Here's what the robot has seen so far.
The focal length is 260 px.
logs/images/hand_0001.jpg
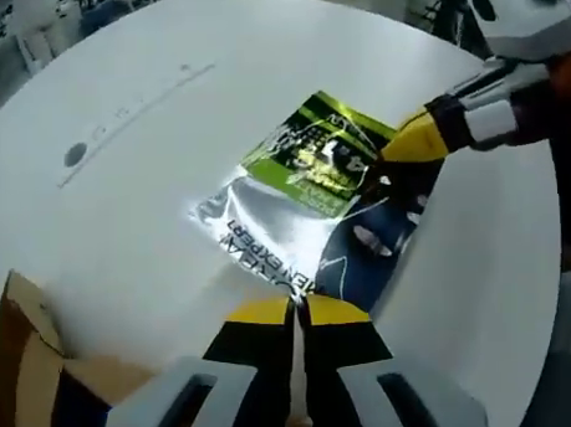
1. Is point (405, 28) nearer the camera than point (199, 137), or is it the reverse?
point (199, 137)
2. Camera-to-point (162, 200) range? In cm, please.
23.2
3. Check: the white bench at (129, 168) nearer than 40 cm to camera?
Yes.
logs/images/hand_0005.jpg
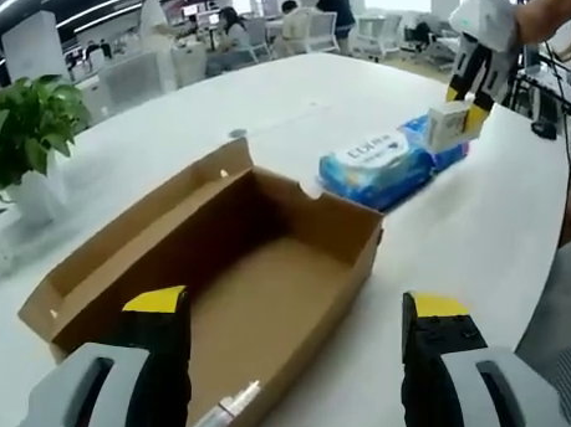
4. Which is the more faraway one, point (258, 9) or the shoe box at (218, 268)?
point (258, 9)
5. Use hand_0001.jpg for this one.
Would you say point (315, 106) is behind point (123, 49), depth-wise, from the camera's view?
No.
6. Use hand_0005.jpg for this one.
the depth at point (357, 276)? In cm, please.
21.6
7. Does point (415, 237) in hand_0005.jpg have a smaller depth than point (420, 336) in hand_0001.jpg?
No.
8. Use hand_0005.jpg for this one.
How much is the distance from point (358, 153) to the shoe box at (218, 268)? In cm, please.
22.8
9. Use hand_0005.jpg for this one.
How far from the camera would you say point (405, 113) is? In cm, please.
53.7
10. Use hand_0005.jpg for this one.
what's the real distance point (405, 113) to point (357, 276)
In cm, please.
47.9
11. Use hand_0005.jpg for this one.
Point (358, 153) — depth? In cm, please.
33.1
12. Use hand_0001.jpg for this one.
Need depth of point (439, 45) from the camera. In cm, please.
42.6
